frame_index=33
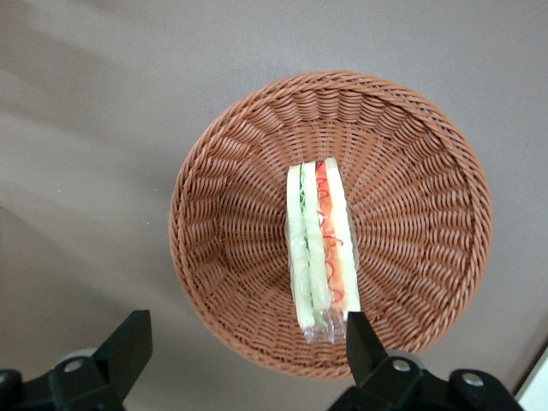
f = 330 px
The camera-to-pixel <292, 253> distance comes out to 27 centimeters.
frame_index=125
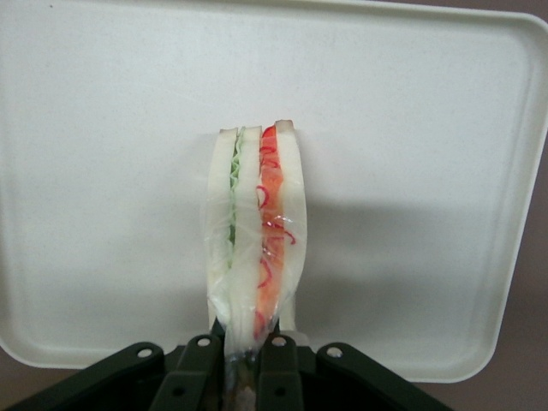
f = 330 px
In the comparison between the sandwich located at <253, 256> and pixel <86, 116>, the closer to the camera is the sandwich located at <253, 256>.
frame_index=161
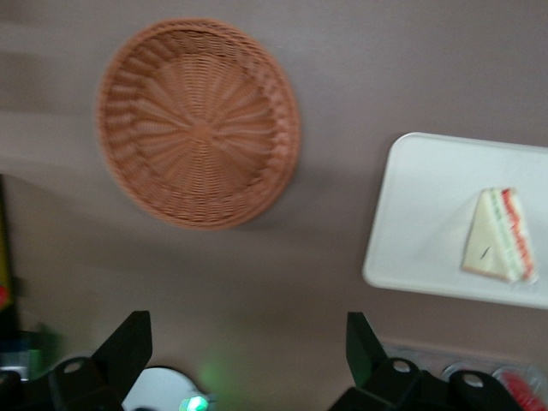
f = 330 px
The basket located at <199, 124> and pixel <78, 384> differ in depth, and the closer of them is pixel <78, 384>.
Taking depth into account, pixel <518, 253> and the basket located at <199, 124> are 53 centimeters apart.
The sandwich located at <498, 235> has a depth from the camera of 54 centimeters.
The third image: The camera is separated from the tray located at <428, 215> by 54 centimeters.
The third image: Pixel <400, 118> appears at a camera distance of 50 centimeters.
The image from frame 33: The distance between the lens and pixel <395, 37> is 32 centimeters.
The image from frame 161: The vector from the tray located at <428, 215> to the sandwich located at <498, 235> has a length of 12 centimeters.
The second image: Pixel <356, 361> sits 10 centimeters from the camera.
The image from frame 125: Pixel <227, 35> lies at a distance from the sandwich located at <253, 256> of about 15 centimeters.
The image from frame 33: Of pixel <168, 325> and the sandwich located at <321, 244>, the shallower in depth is the sandwich located at <321, 244>.
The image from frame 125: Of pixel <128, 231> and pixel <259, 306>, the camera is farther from pixel <128, 231>.
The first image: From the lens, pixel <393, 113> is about 29 centimeters away.
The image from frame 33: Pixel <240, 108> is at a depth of 29 centimeters.
